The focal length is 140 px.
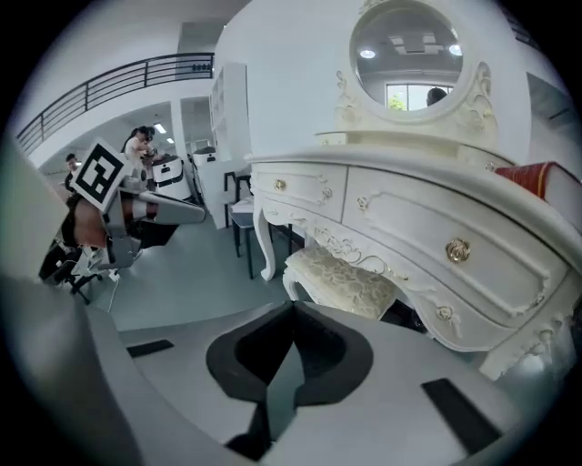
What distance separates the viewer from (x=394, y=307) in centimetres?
62.9

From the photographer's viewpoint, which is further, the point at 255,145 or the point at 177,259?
the point at 255,145

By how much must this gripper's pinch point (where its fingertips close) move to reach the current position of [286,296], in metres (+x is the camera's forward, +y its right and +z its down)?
(0.704, -0.037, 0.336)

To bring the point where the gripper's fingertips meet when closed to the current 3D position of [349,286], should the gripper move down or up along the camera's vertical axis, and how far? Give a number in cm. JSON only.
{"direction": "down", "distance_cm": 9.9}

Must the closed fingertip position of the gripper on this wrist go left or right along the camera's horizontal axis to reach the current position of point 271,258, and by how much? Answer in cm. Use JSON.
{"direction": "left", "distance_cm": 12.9}

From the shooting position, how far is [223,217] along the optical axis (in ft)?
5.055

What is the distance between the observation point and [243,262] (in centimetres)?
107.1

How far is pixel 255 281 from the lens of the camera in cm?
90.8

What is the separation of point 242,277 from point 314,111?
116.9cm

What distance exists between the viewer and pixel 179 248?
4.173 ft

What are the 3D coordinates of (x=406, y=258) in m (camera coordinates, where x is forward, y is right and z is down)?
(0.188, 0.187, 0.042)

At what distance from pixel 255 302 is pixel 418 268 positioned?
32.72 inches

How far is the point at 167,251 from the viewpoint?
122.5 centimetres

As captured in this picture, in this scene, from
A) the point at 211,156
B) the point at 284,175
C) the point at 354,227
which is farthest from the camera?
the point at 211,156

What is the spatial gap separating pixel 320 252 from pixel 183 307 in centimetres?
97.2

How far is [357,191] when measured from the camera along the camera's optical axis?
0.770ft

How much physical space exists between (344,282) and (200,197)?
3084 mm

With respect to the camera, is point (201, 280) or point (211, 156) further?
point (211, 156)

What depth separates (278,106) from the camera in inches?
31.95

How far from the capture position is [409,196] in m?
0.159

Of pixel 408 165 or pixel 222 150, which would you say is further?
pixel 222 150

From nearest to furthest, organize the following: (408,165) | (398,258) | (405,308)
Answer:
(408,165)
(398,258)
(405,308)

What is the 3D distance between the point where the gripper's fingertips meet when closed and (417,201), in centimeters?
21.0

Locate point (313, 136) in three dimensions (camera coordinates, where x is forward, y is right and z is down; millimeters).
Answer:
(705, 113, -576)

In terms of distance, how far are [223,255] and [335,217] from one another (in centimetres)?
114.9

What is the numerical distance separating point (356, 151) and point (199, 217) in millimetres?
250

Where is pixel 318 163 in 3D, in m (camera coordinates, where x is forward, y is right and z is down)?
(0.277, 0.054, -0.153)
